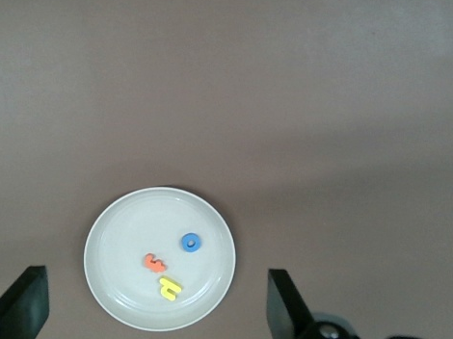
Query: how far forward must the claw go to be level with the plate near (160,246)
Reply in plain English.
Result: In the gripper's forward direction, the gap from the tips to the plate measures 33 centimeters.
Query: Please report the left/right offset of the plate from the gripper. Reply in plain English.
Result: The side-to-side move that centers the gripper on the plate is 2 centimeters left.
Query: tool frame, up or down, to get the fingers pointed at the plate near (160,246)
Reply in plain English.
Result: For pointing at the plate near (160,246), the required vertical shift in the gripper's frame is down.
